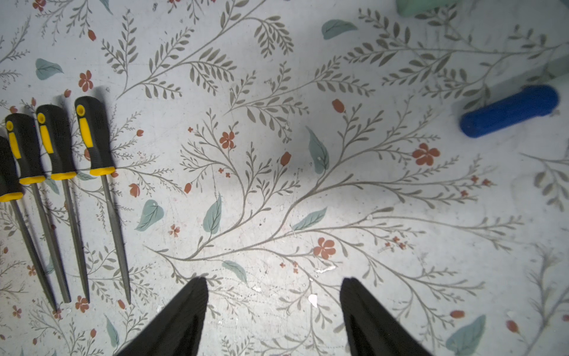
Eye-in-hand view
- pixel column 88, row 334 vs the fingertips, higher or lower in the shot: Lower
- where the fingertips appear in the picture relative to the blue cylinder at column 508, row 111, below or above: Below
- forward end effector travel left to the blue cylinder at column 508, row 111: 2 inches
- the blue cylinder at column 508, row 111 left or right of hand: Right
